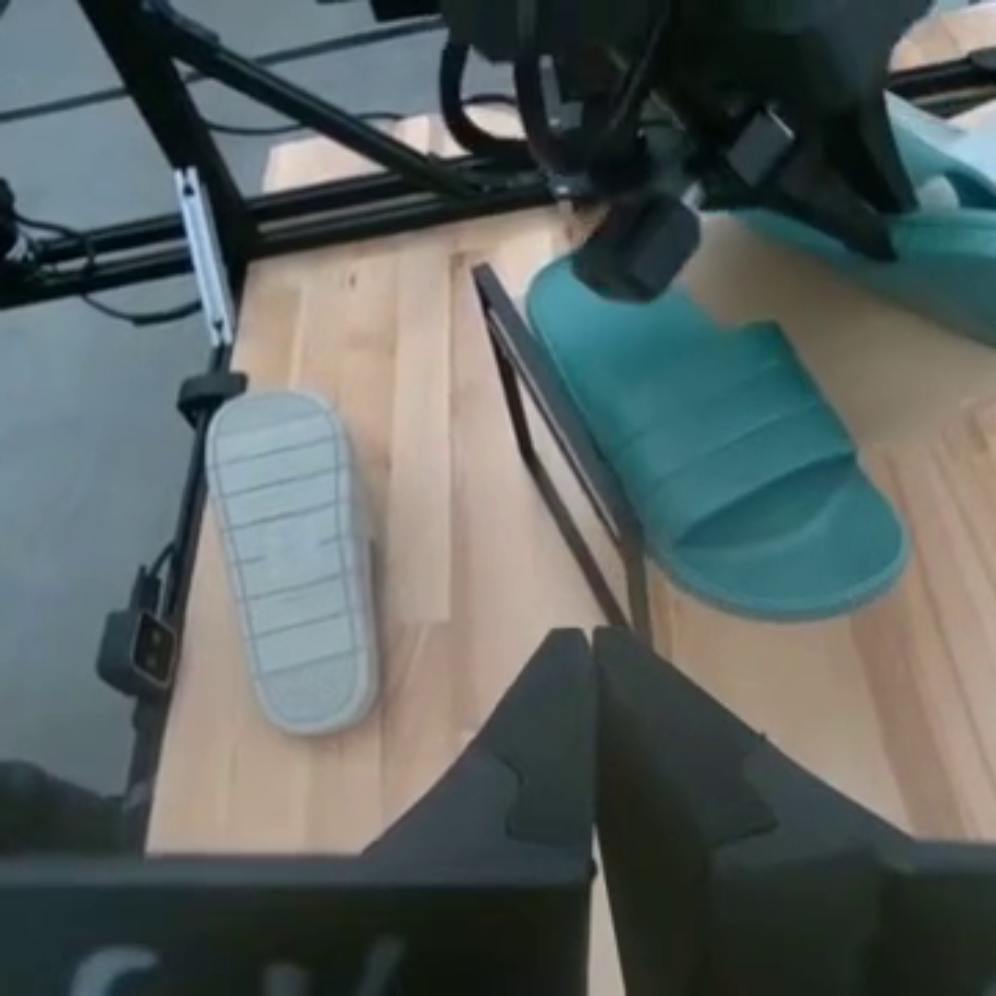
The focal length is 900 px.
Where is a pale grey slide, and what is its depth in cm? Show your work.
Position in the image: (286, 485)
Opposite edges: (230, 576), (368, 546)
Apparent size = sqrt((368 - 230)**2 + (576 - 546)**2) = 141 px
Real size ~ 9.2 cm
Distance from the camera = focal length * real size / apparent size = 900 * 9.2 / 141 = 58.7 cm
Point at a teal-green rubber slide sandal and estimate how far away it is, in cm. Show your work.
Position in the image: (773, 527)
Opposite edges: (623, 484), (806, 375)
Apparent size = sqrt((806 - 623)**2 + (484 - 375)**2) = 213 px
Real size ~ 9.6 cm
Distance from the camera = focal length * real size / apparent size = 900 * 9.6 / 213 = 40.6 cm
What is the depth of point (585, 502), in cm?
63.1
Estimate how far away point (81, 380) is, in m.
2.128
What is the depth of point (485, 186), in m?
0.819
